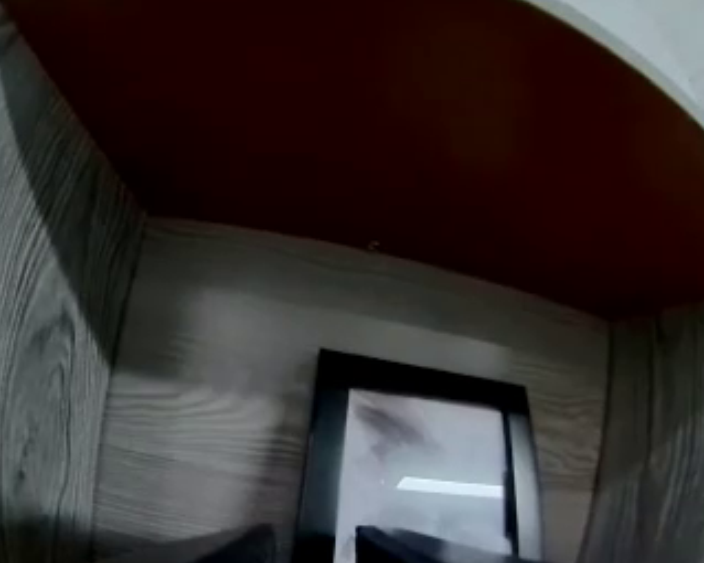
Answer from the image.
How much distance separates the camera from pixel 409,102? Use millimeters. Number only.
91
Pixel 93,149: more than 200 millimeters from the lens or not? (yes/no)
No.
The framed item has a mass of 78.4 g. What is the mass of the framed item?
78.4 g
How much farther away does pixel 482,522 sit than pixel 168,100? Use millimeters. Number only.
26
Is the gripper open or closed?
Open
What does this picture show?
A view looking up into a grey wood-grain compartment with a dark red panel overhead and a black-framed item against the back, with dark gripper tips at the bottom edge.
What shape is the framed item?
Rectangular
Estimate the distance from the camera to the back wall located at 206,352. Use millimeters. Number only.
148
